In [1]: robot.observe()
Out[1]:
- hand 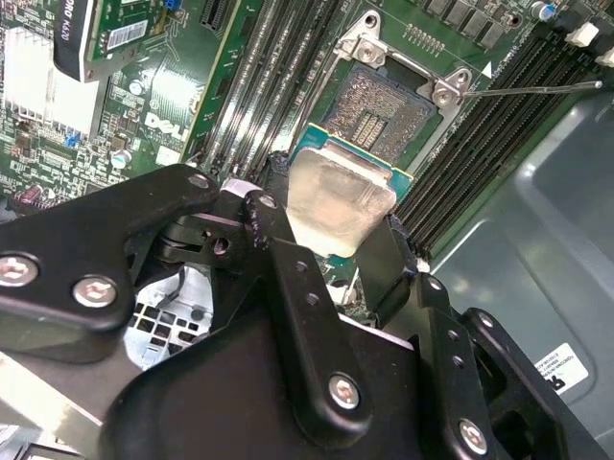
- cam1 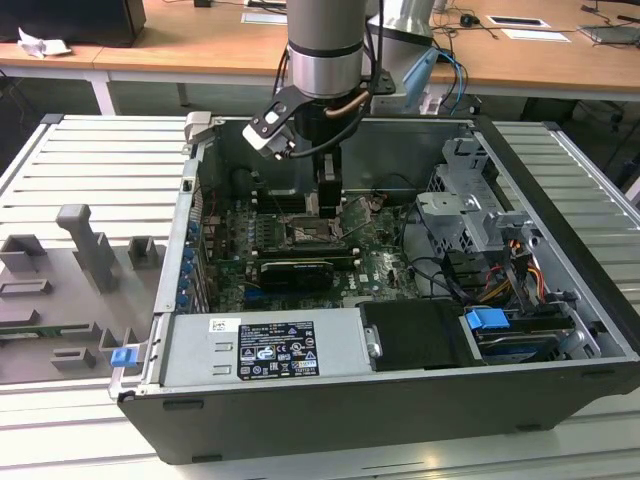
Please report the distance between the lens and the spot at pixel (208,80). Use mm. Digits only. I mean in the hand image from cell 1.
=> 166
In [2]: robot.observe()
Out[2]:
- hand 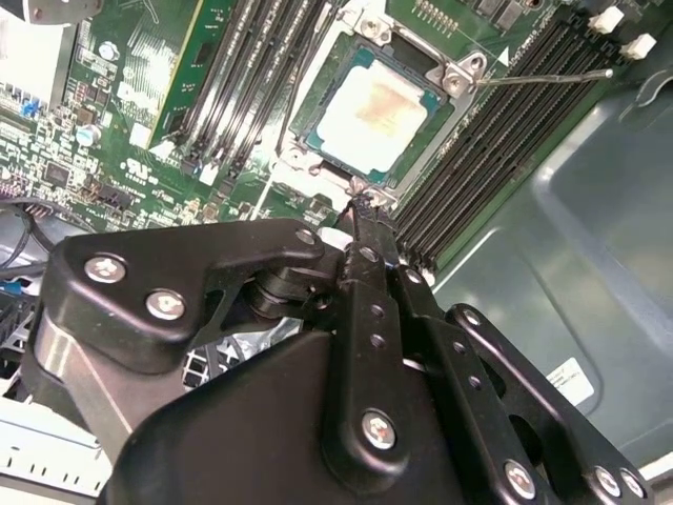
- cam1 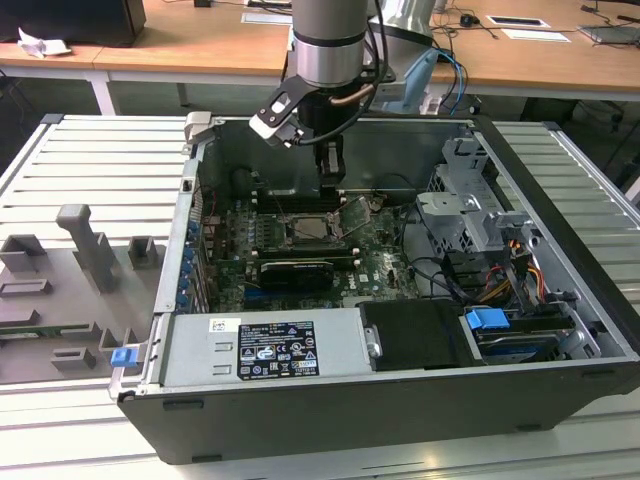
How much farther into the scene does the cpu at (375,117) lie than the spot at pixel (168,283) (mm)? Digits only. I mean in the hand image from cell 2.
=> 125
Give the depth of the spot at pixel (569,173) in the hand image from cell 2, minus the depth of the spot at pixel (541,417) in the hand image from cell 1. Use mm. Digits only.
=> 120
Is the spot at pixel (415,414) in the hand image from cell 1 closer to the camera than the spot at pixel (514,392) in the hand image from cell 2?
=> Yes
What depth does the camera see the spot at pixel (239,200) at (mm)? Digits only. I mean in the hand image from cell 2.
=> 235
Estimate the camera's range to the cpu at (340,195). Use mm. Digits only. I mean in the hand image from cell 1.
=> 144
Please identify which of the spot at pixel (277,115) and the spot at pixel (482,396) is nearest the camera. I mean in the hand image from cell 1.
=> spot at pixel (482,396)
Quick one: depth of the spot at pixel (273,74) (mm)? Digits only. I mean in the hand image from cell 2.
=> 194
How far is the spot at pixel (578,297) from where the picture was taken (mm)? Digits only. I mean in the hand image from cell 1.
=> 162
